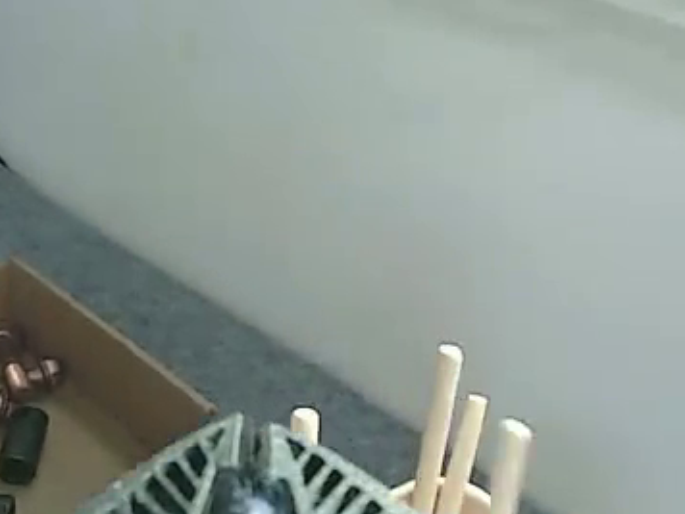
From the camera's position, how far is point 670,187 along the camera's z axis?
0.352m

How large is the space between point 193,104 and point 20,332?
0.523 feet

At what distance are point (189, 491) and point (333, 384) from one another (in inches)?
15.20

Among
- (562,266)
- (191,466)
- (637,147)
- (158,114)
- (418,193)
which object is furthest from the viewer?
(158,114)

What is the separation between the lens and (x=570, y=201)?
1.245 feet

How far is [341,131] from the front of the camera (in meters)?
0.441

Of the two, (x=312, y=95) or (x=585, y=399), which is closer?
(x=585, y=399)

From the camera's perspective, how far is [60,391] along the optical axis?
439 mm

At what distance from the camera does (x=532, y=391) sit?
0.424 metres

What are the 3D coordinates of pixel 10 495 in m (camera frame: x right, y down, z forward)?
(-0.141, 0.101, 0.362)

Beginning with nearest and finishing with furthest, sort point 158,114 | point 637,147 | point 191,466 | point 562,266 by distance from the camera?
point 191,466
point 637,147
point 562,266
point 158,114

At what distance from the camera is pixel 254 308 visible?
1.715 feet

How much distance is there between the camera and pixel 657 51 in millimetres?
337

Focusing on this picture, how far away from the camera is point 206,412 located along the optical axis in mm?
375

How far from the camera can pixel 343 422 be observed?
46.6 centimetres

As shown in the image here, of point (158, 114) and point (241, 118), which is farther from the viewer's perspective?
point (158, 114)

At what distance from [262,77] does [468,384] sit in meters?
0.193

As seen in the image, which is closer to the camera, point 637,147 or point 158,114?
point 637,147

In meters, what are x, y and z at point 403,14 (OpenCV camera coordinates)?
(0.027, -0.110, 0.398)

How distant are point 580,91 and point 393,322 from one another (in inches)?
6.31

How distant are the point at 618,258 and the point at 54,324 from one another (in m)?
0.272

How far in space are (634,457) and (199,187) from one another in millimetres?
283

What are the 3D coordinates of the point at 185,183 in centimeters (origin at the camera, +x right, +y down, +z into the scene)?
(-9.5, -4.5, 52.5)
